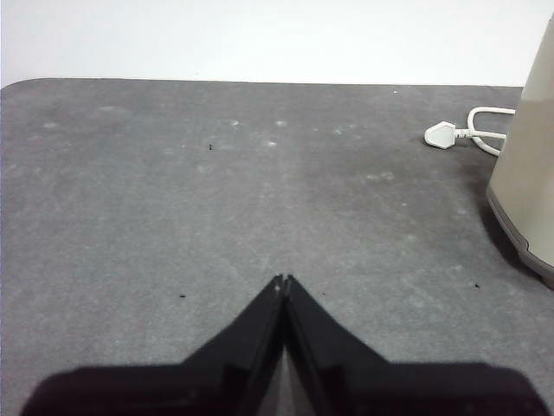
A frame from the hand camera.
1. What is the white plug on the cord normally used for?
It is used to connect an appliance to a wall socket for electricity.
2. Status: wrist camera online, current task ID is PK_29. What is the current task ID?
The current task ID is PK_29.
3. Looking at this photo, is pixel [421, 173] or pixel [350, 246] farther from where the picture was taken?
Probably pixel [421, 173].
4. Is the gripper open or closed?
It is closed.
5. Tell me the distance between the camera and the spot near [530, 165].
About 302 millimeters.
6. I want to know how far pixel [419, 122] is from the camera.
Looks like 573 millimeters.
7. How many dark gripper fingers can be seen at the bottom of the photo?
There are two gripper fingers.
